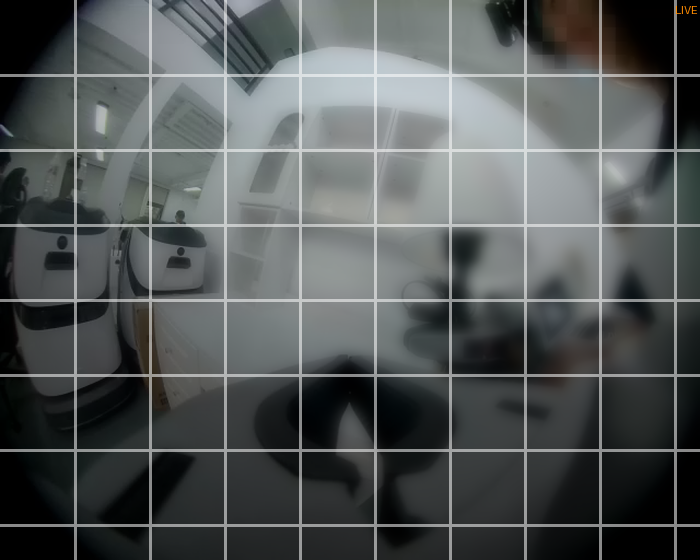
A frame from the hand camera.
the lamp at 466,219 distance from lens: 115 millimetres
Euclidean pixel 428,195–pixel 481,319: 170 millimetres
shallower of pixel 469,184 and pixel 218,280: pixel 469,184
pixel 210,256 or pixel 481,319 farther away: pixel 210,256
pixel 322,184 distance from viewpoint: 905 millimetres
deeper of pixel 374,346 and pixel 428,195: pixel 374,346
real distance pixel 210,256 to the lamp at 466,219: 1712 millimetres
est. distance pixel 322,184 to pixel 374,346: 942 millimetres
